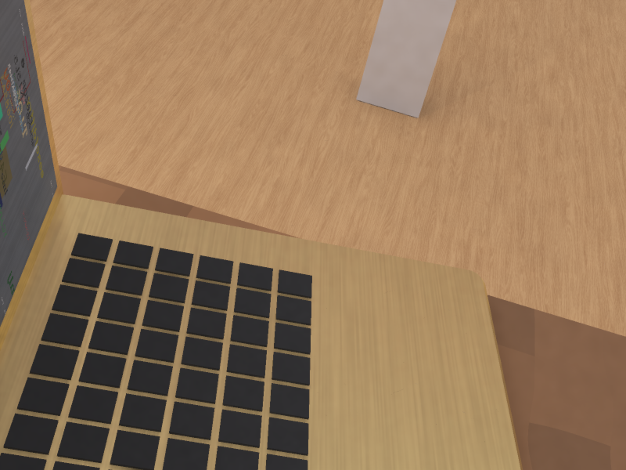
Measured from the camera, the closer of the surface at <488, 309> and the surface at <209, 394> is the surface at <209, 394>.
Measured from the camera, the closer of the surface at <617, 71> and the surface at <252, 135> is the surface at <252, 135>.
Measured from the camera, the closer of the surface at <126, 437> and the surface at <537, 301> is the surface at <126, 437>.
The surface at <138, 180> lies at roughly 1.73 meters from the camera.
